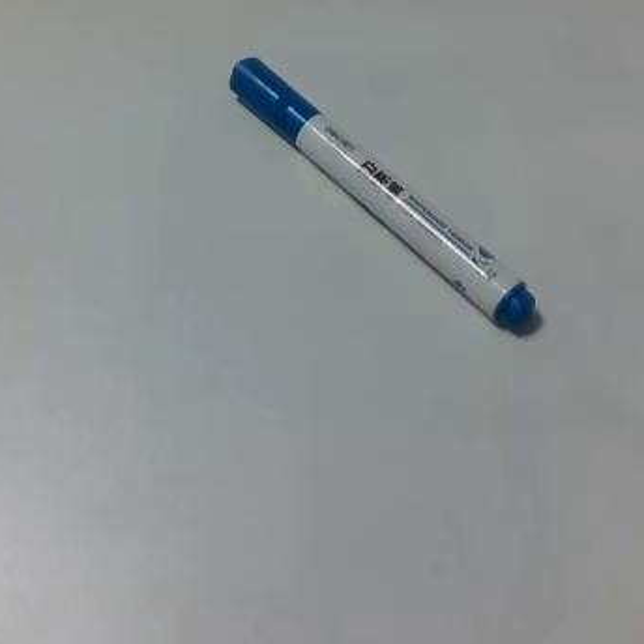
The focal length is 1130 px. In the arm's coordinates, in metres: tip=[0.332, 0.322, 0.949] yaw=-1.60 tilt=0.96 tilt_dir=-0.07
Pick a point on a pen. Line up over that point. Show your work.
Pen: pixel (384, 190)
Going straight down, the gripper lands: below the picture
Error right in the picture ≈ 0.038 m
Error up in the picture ≈ 0.173 m
Picture right, in the arm's axes = (cos(yaw), sin(yaw)) = (cos(-1.60), sin(-1.60)) = (-0.029, -1.000)
Picture up, in the arm's axes = (-sin(yaw), cos(yaw)) = (1.000, -0.029)
Move = error right · picture right + error up · picture up = 0.038 · (-0.029, -1.000) + 0.173 · (1.000, -0.029) = (0.172, -0.043) m
Goal = tip + move = (0.332, 0.322) + (0.172, -0.043) = (0.504, 0.279) m
Length of the move = √(0.172² + (-0.043)²) = 0.177 m
Lined up before the move (within 0.02 m)? 0.177 ≥ 0.02, so no
